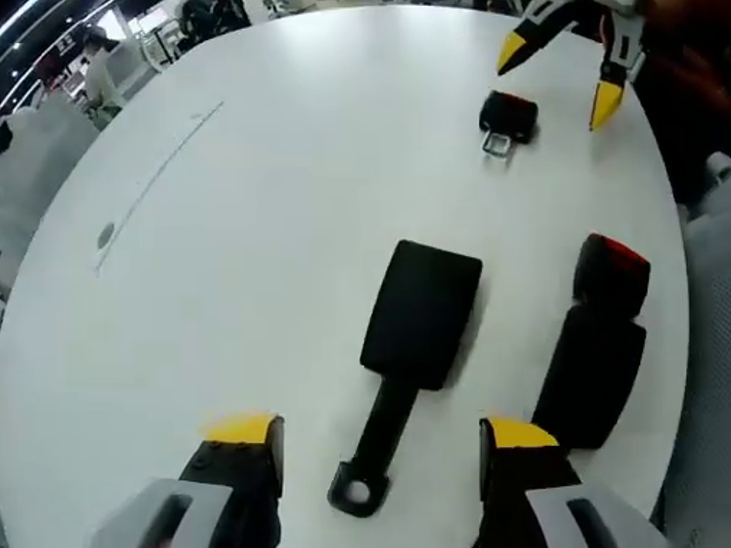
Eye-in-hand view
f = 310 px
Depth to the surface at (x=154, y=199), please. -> 312 millimeters
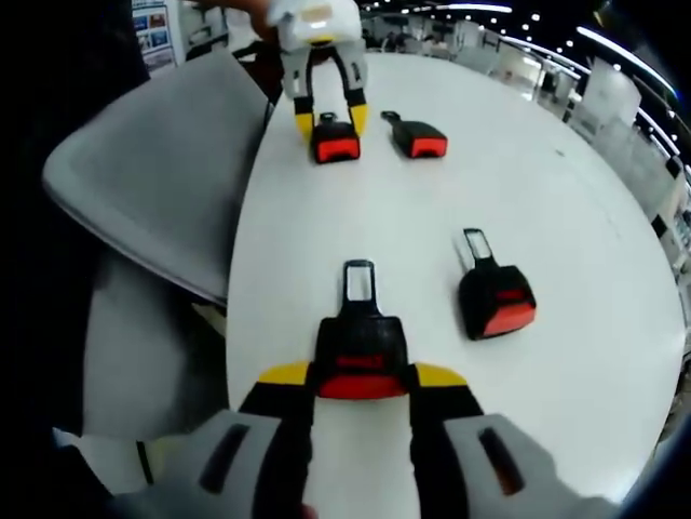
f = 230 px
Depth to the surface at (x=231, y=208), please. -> 225 millimeters
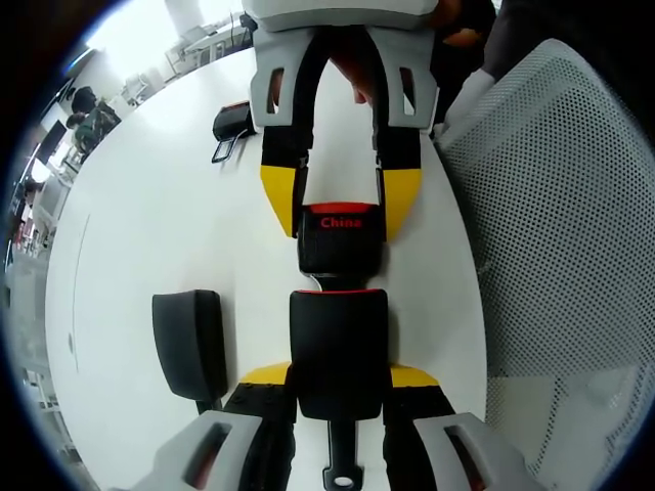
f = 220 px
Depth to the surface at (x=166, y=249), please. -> 153 millimeters
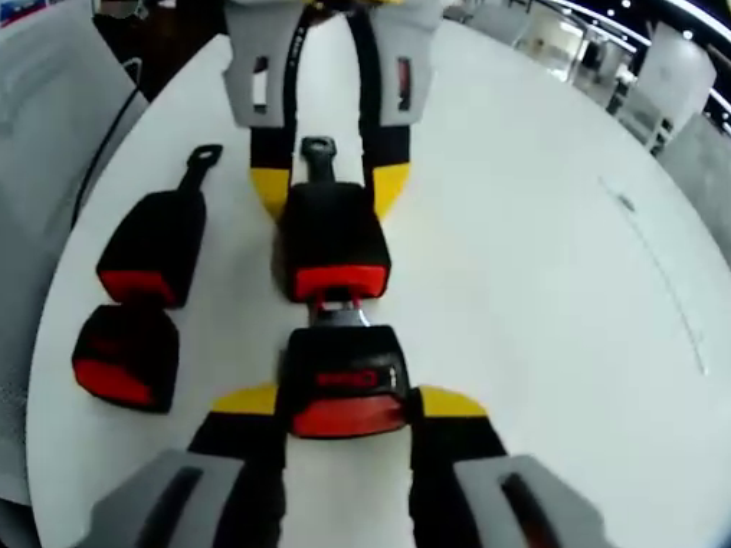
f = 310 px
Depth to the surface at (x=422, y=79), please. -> 122 millimeters
